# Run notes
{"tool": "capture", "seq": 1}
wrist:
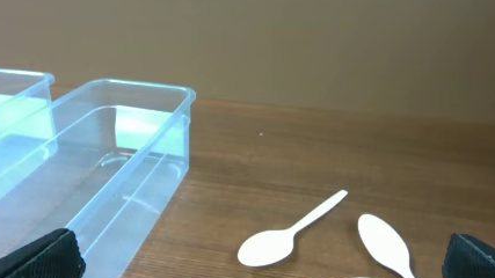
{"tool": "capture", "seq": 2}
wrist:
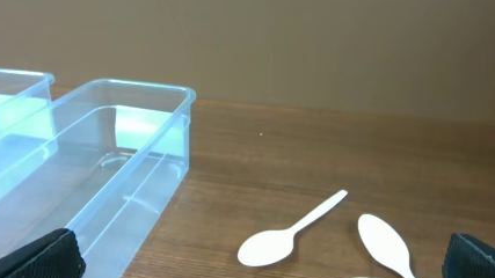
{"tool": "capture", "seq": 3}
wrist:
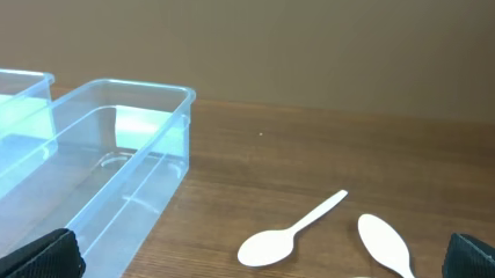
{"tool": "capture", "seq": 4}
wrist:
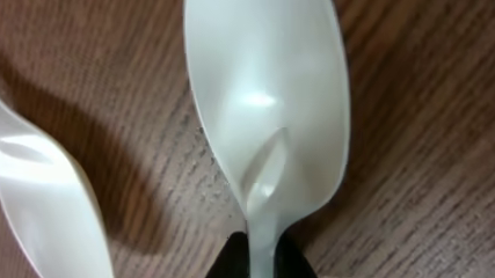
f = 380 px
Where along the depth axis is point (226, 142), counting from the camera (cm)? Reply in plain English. Close to 8.7 cm.
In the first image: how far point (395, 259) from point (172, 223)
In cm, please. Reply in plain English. Roughly 21.2 cm in a straight line.
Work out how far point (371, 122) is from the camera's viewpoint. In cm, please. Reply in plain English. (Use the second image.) 59.2 cm from the camera.
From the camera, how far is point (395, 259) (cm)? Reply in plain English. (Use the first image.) About 33.7 cm.
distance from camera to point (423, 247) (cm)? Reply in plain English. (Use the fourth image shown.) Maybe 8.4 cm.
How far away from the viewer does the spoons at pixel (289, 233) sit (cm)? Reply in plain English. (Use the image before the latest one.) It's roughly 36.4 cm from the lens.
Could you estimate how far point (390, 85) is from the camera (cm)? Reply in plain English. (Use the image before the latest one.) Estimated at 59.1 cm.
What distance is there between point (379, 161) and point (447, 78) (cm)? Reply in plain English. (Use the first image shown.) ~20.4 cm
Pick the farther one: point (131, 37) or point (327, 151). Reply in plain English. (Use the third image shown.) That would be point (131, 37).
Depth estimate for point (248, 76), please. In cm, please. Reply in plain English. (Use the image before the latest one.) Point (248, 76) sits about 62.2 cm away.
